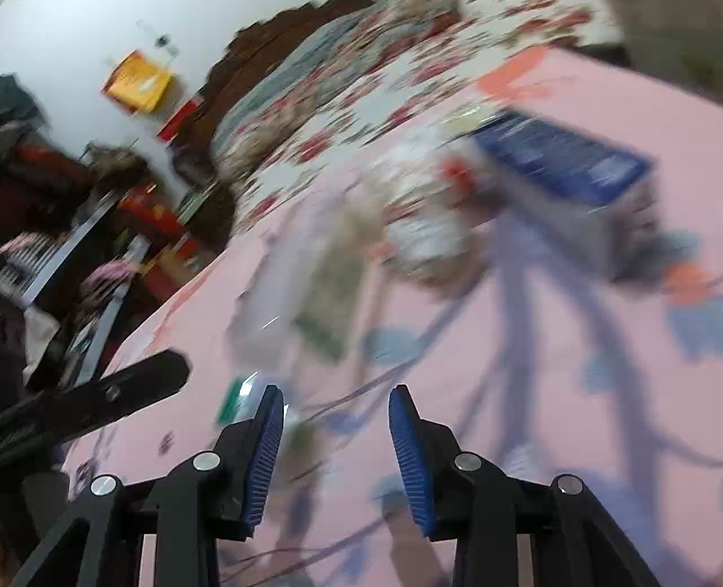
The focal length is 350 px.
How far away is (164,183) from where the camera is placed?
2075mm

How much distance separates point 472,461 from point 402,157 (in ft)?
0.70

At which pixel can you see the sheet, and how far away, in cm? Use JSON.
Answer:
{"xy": [561, 404], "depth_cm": 11.9}

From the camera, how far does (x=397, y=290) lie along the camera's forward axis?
0.22 meters

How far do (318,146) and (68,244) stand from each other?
1.36m

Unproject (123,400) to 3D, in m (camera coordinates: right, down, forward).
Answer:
(-0.098, 0.043, 0.116)

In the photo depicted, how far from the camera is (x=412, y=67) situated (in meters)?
0.92

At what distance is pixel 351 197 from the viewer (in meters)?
0.37

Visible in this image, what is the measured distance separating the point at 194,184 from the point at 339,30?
1345 millimetres

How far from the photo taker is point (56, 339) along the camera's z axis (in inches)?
40.82

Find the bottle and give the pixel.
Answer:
(272, 291)

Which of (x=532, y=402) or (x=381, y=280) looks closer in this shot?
(x=532, y=402)

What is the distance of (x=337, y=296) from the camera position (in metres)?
0.26

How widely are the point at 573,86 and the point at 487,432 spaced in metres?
0.33

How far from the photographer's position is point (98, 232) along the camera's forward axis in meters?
1.64

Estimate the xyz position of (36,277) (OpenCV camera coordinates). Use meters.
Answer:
(-1.395, -0.102, 1.022)

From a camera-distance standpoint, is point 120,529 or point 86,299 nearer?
point 120,529

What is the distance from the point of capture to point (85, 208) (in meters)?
1.52
